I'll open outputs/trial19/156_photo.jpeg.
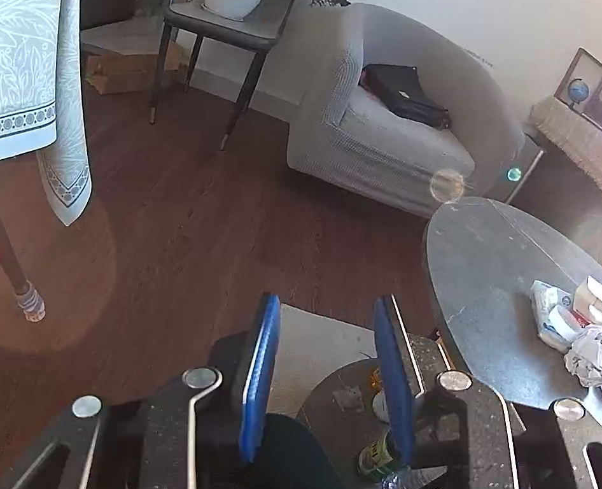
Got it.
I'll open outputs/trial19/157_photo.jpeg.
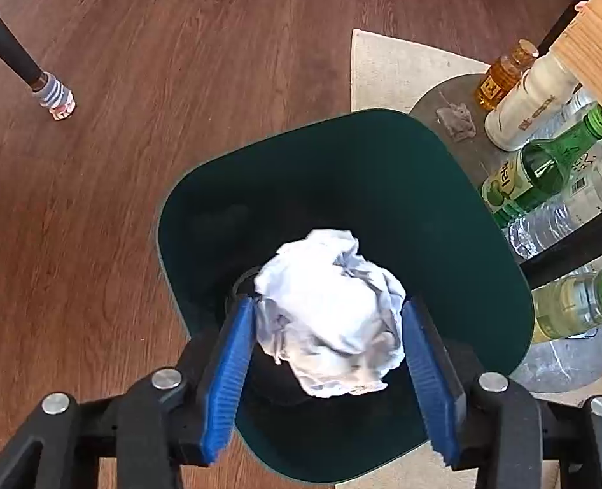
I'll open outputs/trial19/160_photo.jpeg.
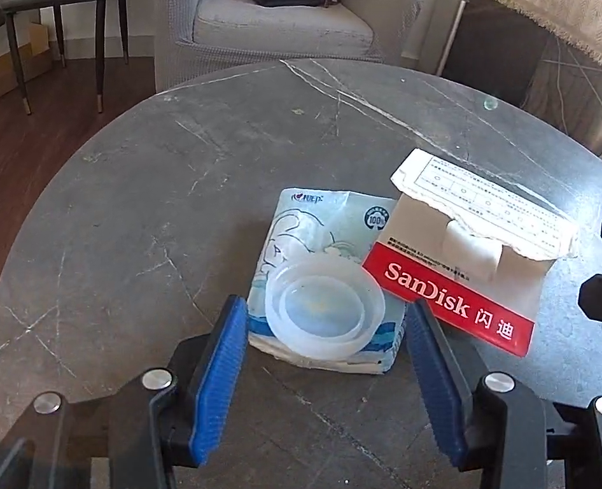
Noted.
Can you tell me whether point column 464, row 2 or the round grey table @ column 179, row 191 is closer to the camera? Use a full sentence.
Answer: The nearer to the camera, of point column 464, row 2 and the round grey table @ column 179, row 191, is the round grey table @ column 179, row 191.
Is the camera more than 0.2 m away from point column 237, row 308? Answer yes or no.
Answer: No.
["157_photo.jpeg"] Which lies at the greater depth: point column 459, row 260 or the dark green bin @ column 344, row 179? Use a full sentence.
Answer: Of the pair point column 459, row 260 and the dark green bin @ column 344, row 179, the one farther out is the dark green bin @ column 344, row 179.
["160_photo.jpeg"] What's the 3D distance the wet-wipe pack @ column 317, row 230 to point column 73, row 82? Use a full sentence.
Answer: Taking depth into account, the wet-wipe pack @ column 317, row 230 and point column 73, row 82 are 1.524 m apart.
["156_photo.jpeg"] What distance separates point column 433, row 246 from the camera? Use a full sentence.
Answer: The distance from the camera to point column 433, row 246 comes out to 0.352 m.
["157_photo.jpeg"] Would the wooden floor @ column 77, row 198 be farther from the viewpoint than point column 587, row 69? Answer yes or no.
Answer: Yes.
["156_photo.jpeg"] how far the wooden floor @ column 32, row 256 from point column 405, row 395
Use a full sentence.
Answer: The direct distance between the wooden floor @ column 32, row 256 and point column 405, row 395 works out to 0.916 m.
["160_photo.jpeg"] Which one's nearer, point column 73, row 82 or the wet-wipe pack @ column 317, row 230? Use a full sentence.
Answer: Between the wet-wipe pack @ column 317, row 230 and point column 73, row 82, the nearer to the camera turns out to be the wet-wipe pack @ column 317, row 230.
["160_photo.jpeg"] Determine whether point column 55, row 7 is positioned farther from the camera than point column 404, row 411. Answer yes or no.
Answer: Yes.
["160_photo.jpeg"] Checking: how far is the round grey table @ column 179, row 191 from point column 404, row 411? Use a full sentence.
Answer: Taking depth into account, the round grey table @ column 179, row 191 and point column 404, row 411 are 0.142 m apart.
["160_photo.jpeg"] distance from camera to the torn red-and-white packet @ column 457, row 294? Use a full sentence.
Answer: The torn red-and-white packet @ column 457, row 294 appears at a camera distance of 0.142 m.
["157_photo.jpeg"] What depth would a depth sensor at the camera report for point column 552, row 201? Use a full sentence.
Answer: The distance between the lens and point column 552, row 201 is 0.359 m.
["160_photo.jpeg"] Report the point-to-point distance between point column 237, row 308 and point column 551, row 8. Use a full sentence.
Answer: The direct distance between point column 237, row 308 and point column 551, row 8 works out to 1.215 m.
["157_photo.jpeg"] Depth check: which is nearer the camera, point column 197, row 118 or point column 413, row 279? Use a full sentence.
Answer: The nearer to the camera, of point column 197, row 118 and point column 413, row 279, is point column 413, row 279.
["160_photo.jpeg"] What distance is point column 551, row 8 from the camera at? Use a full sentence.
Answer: Point column 551, row 8 lies at roughly 0.798 m from the camera.
